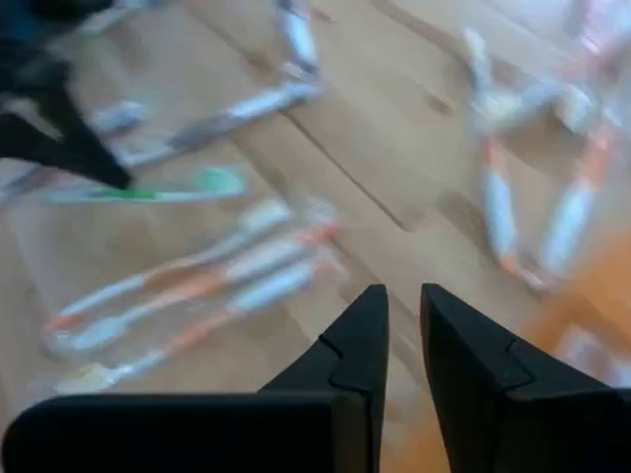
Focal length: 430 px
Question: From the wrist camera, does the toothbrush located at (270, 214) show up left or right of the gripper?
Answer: left

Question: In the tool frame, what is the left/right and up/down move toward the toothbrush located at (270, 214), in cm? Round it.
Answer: left by 8 cm, then down by 4 cm

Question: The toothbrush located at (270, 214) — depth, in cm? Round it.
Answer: approximately 30 cm

